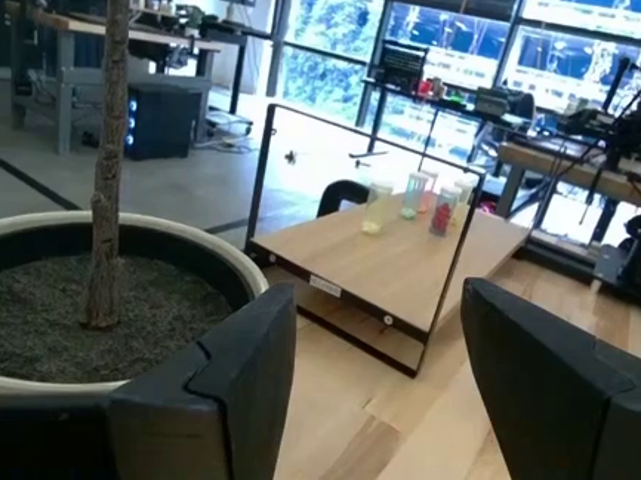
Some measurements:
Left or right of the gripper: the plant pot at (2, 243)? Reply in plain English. To reach the plant pot at (2, 243), the hand has to go left.
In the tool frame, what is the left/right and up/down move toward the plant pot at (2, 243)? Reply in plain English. Aligning the claw with the plant pot at (2, 243) in the end effector's frame takes 14.6 centimeters left and 2.1 centimeters down.
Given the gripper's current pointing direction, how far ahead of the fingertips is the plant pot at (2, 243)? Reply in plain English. Only counting the approach direction, the plant pot at (2, 243) is forward of the fingertip plane by 8.2 centimeters.
